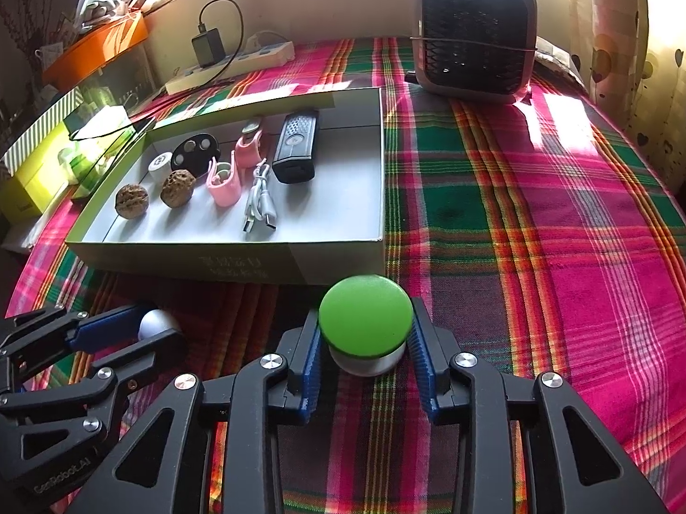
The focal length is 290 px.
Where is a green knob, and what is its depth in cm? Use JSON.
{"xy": [365, 313], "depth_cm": 9.8}
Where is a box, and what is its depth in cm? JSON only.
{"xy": [349, 204], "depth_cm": 17.3}
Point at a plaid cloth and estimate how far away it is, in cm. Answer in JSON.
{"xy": [538, 240], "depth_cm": 14.6}
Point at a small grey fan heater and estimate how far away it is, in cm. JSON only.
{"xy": [475, 25], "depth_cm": 19.1}
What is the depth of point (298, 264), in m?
0.124
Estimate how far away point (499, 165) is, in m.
0.188
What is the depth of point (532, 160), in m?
0.192
